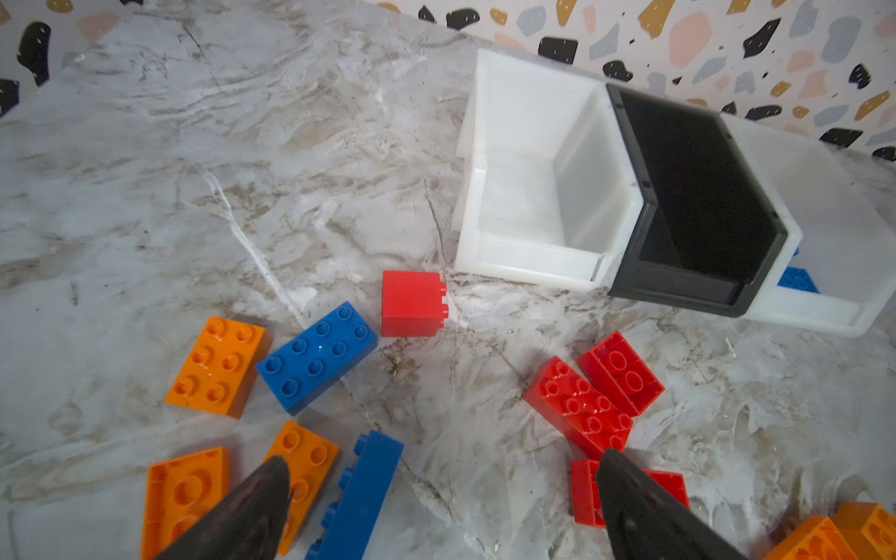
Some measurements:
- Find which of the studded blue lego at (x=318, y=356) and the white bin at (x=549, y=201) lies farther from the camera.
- the white bin
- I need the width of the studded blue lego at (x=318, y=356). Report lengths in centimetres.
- about 3.5cm
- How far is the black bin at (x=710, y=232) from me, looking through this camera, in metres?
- about 0.282m
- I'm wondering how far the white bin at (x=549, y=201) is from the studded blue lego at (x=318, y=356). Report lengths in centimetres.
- about 25.1cm
